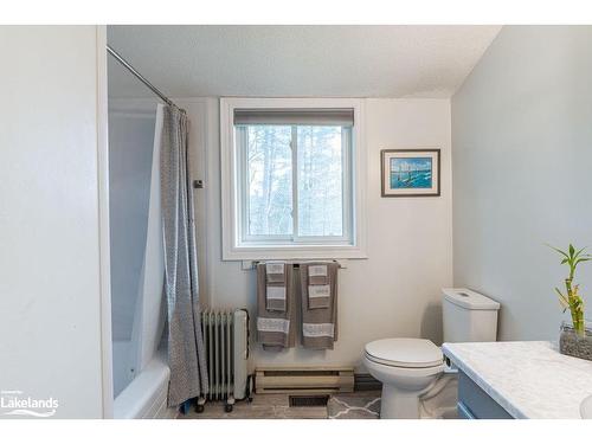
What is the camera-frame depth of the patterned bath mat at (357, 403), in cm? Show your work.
Edges: (327, 405), (380, 405)
Actual span across the line of sight ≈ 33.2 cm
Span in pixels = 380 − 327 = 53 px
Focal length ≈ 290 px
Depth = focal length × actual span / span in pixels = 290 × 33.2 / 53 = 181.7 cm
